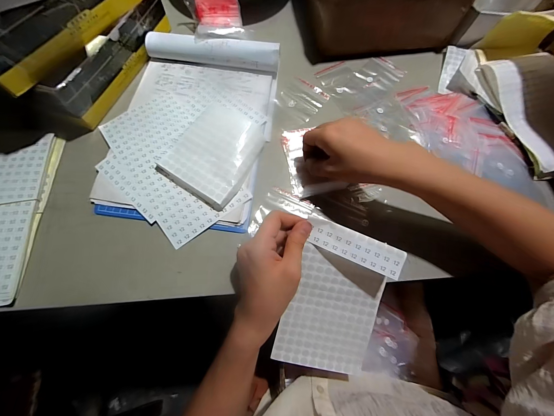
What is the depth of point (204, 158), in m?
0.344
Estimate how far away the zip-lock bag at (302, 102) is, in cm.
42.3
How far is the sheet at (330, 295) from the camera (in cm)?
31.2
